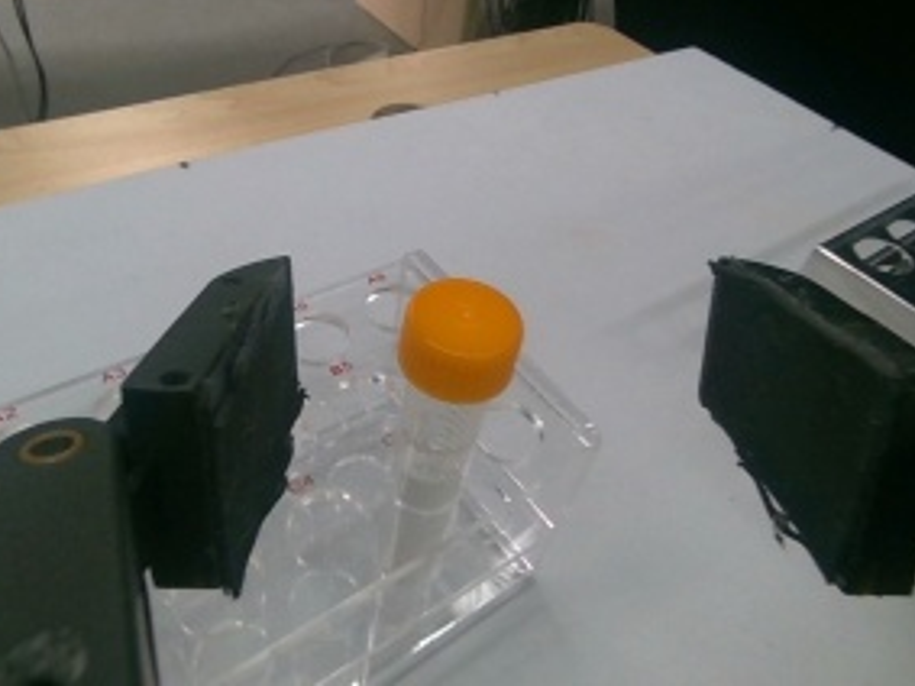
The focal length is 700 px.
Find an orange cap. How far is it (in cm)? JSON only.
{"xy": [460, 325], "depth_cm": 11.9}
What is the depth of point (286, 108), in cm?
43.8
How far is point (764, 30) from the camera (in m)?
1.126
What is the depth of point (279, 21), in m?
2.115
